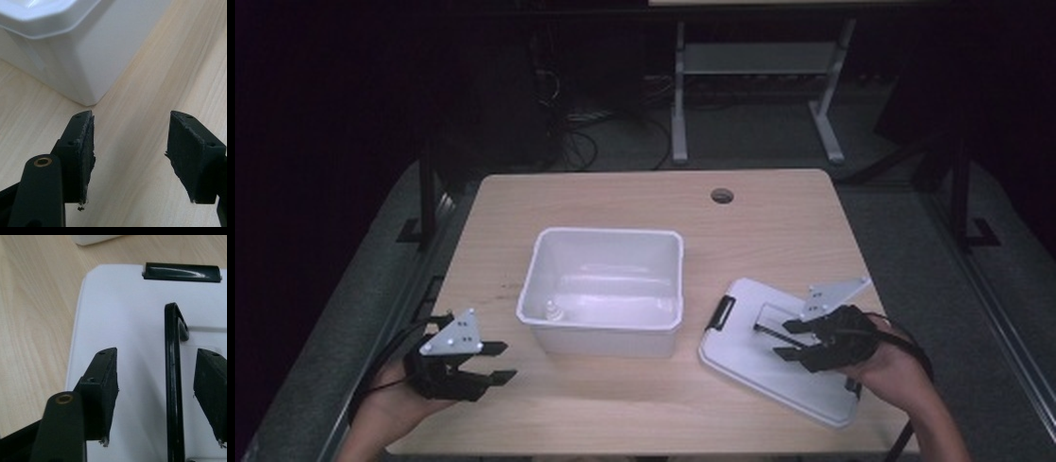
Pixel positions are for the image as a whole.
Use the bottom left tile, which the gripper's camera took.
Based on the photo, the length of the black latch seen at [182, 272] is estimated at seven centimetres.
